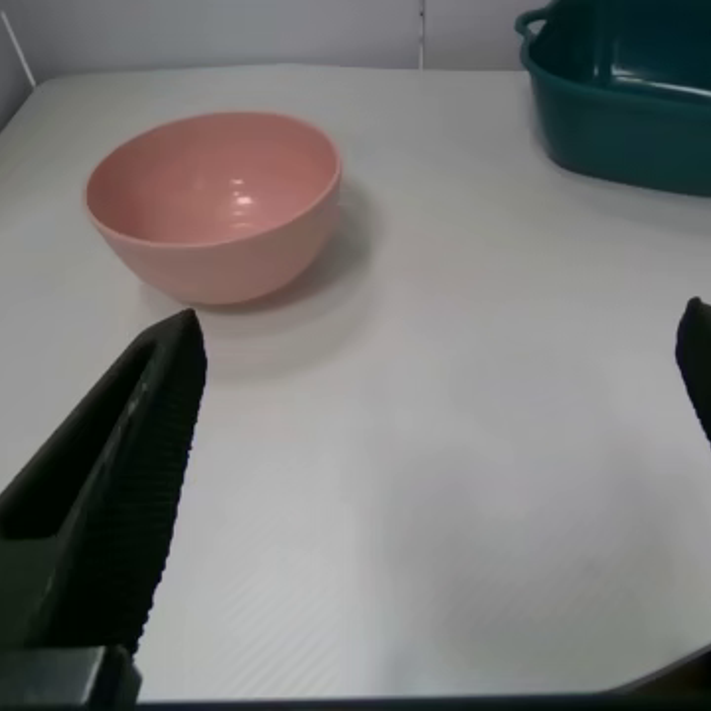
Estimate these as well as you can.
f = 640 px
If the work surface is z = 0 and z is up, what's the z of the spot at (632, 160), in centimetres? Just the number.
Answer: 2.7
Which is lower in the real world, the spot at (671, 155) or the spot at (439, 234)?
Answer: spot at (439, 234)
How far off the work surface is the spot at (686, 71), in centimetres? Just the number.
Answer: 2.5
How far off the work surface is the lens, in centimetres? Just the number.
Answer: 25.9
